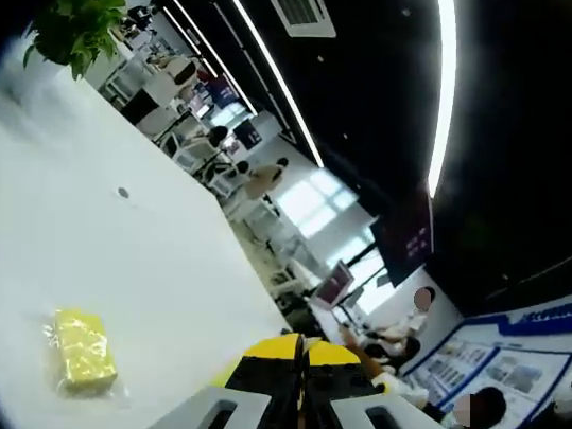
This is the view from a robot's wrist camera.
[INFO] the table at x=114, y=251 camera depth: 34 centimetres.
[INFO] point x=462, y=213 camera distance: 237 centimetres.
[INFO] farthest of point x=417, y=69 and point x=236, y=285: Point x=417, y=69.
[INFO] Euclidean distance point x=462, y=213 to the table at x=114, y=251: 340 centimetres.
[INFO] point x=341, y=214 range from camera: 502 centimetres.
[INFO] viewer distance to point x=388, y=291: 398 centimetres.
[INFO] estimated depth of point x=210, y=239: 82 centimetres.
